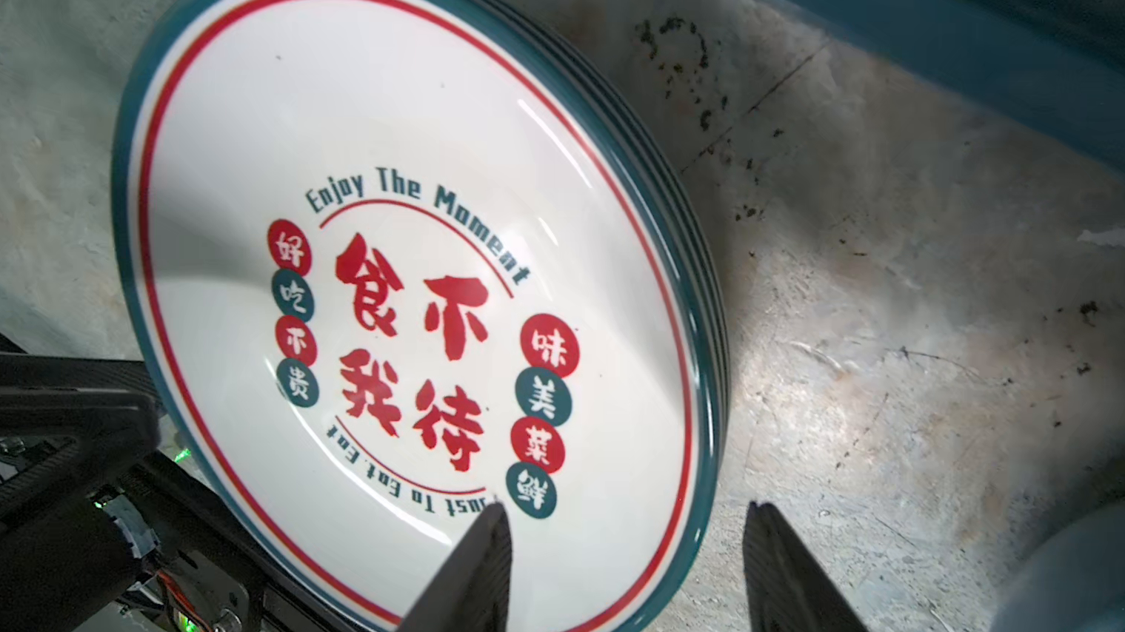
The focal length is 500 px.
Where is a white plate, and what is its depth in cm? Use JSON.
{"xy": [425, 303], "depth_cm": 15.2}
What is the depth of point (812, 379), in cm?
14.3
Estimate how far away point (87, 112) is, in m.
0.22
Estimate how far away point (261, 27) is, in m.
0.13
